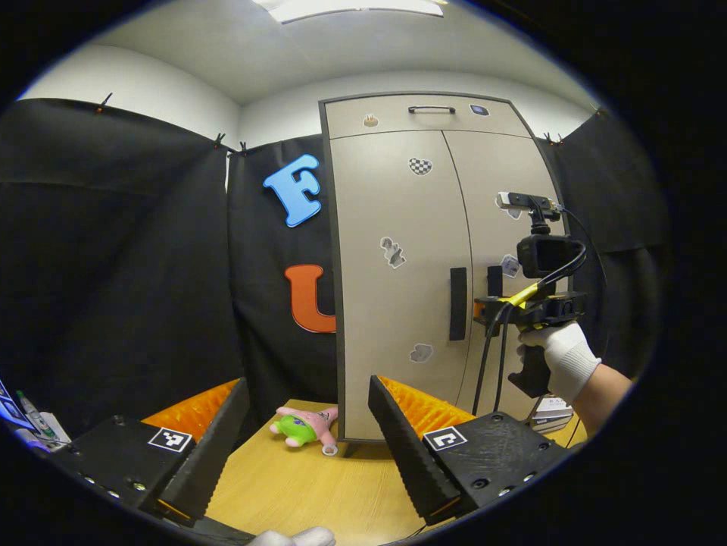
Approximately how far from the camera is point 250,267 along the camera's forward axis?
38.31 inches

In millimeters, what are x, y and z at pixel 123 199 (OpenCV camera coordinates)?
(-771, -291, 463)

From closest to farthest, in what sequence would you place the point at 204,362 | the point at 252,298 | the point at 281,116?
the point at 204,362 → the point at 252,298 → the point at 281,116

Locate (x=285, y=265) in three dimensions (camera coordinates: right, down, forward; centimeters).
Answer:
(-32.2, -3.8, 97.0)

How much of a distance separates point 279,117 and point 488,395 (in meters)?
2.011

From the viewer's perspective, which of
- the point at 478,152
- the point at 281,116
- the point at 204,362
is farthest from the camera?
the point at 281,116

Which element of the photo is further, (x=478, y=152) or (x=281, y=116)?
(x=281, y=116)

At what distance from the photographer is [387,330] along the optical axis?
475 millimetres

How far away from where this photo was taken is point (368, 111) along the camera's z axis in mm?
460

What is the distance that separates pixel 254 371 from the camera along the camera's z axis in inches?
39.94

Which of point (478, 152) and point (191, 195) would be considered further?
point (191, 195)

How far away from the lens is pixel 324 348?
0.986m

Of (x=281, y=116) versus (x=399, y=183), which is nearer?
(x=399, y=183)

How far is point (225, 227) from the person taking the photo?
0.964 meters

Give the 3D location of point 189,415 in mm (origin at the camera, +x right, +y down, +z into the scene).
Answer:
(-78, 79, 74)

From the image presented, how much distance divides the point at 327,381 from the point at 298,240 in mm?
729

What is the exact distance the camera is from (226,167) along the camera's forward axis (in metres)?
0.970

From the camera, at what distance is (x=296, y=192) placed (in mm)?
953

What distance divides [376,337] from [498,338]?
0.909 feet

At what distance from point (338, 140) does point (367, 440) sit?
0.822 metres

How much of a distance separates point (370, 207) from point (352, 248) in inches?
3.96

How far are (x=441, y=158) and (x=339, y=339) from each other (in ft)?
1.602

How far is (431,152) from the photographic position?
450 mm
